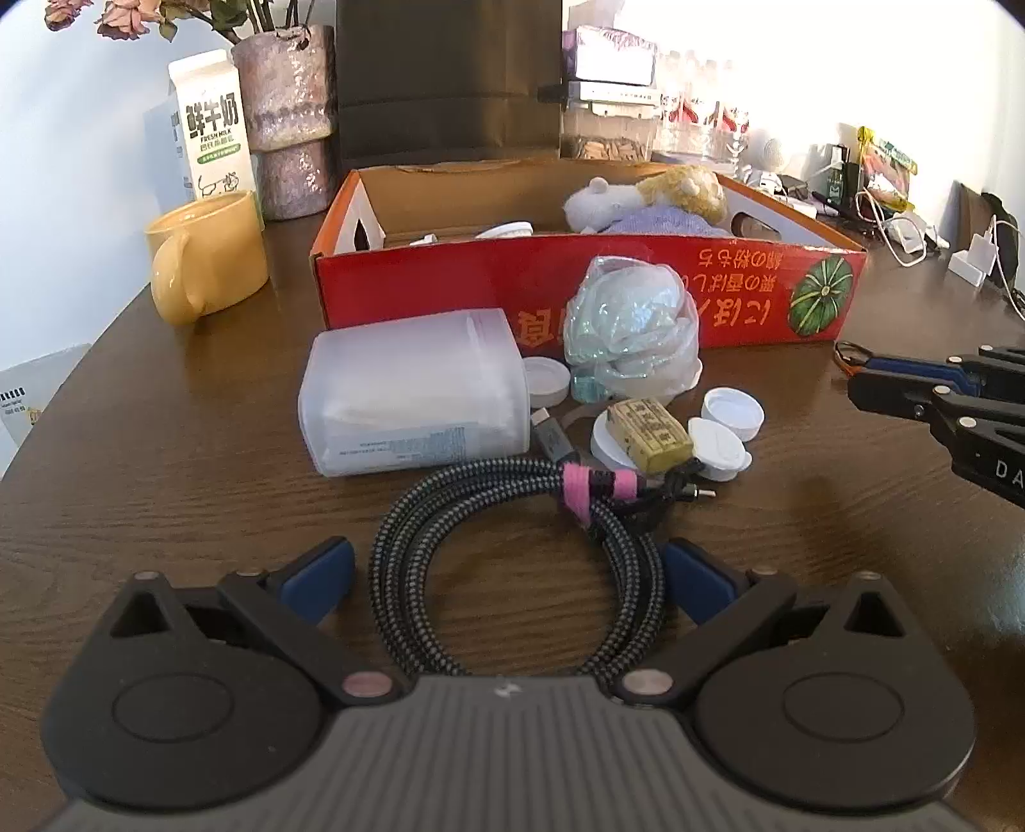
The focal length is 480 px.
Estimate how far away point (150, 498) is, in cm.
17.3
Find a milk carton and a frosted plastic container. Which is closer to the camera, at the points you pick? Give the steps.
Milk carton: at (215, 135), depth ≈ 36.3 cm
Frosted plastic container: at (414, 400), depth ≈ 16.3 cm
Depths: 16.3 < 36.3
Closer: frosted plastic container
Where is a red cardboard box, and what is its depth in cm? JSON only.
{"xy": [449, 288], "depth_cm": 19.9}
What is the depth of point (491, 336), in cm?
18.2
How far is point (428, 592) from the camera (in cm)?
14.7
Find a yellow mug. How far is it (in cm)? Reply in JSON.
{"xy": [205, 263], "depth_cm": 27.8}
